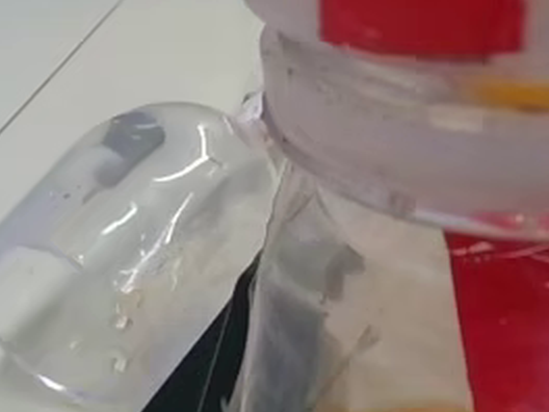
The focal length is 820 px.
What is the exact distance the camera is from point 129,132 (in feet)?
0.855

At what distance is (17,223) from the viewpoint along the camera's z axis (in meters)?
0.247

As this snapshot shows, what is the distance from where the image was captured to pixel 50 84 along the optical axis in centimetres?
45.5

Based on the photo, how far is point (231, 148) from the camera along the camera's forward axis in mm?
268

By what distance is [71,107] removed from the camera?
42.8 centimetres

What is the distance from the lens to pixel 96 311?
26.0 cm

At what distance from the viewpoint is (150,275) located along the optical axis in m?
0.265
